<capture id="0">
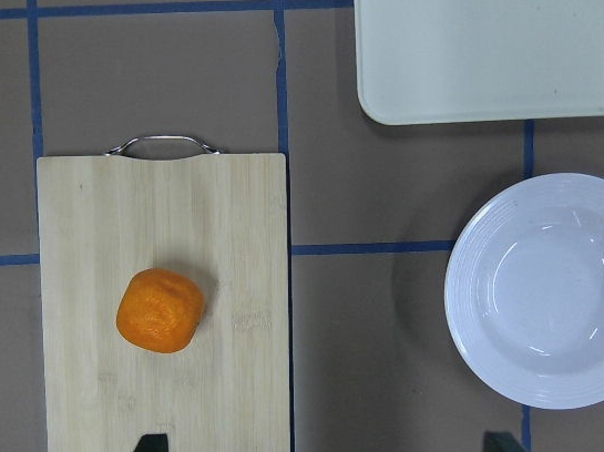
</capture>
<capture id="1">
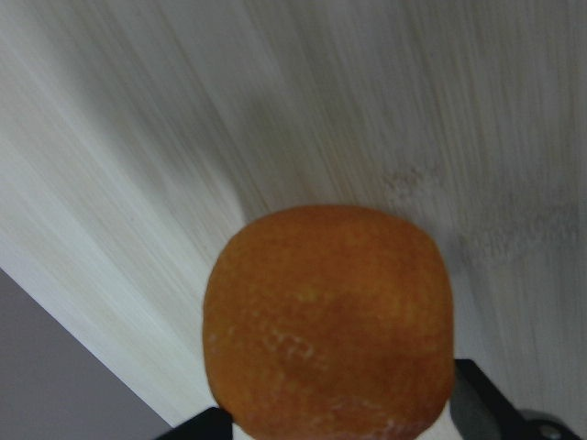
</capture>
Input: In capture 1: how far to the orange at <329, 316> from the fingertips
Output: 0.05 meters
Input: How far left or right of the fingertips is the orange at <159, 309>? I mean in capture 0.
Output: left by 0.12 meters
